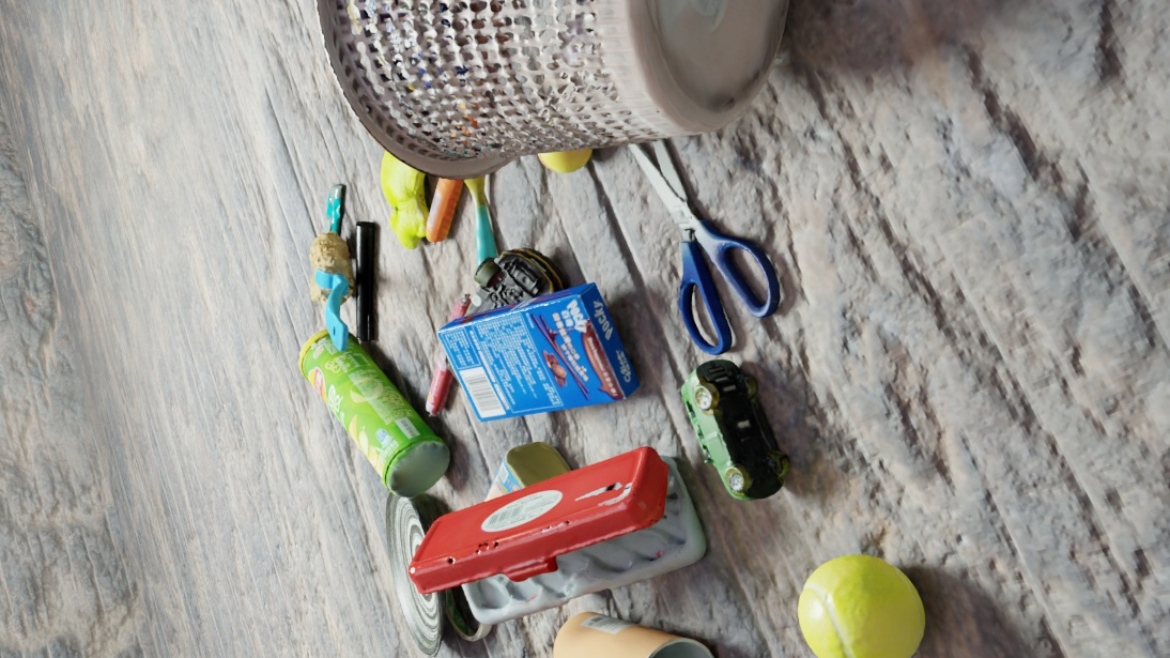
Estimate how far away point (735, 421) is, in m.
0.594
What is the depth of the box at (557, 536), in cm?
70.9
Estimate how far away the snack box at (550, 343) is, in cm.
74.5
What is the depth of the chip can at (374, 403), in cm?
101.4
